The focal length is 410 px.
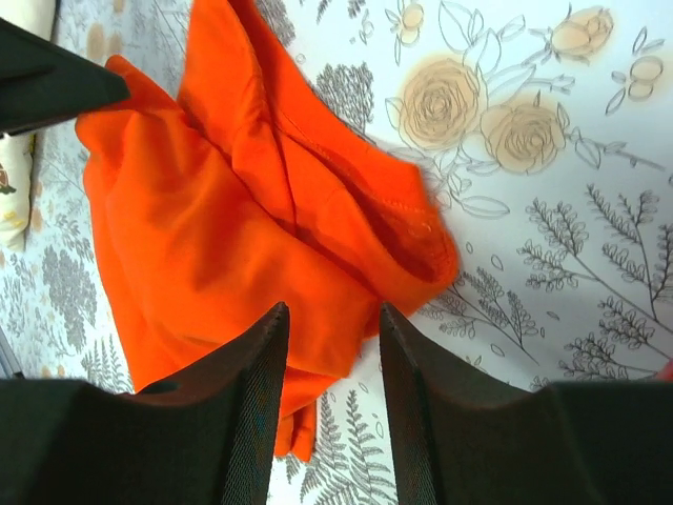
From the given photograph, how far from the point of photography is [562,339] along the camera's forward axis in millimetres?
158

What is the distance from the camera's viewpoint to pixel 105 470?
3.9 centimetres

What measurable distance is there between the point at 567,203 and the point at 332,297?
0.103 m

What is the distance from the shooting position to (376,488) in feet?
0.707

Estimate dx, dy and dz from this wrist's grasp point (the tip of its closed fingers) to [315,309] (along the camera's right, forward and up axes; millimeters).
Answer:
(-8, 43, -5)

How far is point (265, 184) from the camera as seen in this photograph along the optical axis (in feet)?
0.760

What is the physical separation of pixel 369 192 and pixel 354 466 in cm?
14.8

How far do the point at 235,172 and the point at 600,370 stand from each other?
0.201 meters

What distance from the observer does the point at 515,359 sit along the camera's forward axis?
169 millimetres

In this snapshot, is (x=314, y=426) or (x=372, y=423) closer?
(x=372, y=423)

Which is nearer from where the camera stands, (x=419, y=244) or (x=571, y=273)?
(x=571, y=273)

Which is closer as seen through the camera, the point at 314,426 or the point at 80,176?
the point at 314,426

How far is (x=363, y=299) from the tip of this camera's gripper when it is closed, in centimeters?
4.3

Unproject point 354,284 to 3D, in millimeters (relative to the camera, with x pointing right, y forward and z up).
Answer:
(8, 194, -13)

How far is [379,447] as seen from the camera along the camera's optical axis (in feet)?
0.700

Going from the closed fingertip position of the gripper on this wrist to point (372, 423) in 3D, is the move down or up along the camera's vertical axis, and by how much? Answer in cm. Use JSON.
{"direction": "down", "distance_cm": 6.7}

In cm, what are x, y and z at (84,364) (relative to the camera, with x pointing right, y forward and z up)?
(-27.1, 44.0, -11.5)

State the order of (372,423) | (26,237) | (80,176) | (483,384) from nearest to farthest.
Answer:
(483,384), (372,423), (80,176), (26,237)

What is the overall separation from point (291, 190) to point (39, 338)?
0.485m

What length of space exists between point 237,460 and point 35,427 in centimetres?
4.8

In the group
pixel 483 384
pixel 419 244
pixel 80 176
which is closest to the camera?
pixel 483 384

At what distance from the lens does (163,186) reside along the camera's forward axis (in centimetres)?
22.6

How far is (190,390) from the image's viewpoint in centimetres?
7.1

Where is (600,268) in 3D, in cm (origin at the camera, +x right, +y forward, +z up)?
(9.6, 14.9, -0.4)

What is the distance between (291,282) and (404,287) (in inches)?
2.11

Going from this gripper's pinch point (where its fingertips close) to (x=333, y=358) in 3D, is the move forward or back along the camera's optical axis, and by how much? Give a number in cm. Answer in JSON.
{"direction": "forward", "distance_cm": 4.1}

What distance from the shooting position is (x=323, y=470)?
0.781 feet
